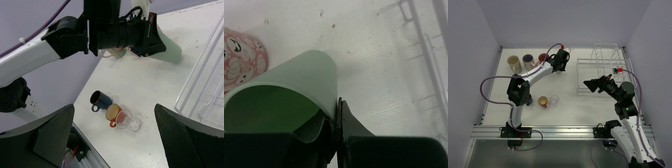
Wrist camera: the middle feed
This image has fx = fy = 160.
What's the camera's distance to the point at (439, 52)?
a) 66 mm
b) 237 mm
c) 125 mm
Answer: b
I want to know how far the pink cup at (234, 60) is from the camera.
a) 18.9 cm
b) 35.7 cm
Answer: a
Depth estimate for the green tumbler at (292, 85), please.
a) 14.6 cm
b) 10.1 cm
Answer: b
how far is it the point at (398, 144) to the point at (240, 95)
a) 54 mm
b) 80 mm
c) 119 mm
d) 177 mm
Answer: c
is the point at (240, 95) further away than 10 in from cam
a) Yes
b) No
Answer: b
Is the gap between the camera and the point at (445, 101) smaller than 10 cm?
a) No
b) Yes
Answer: a
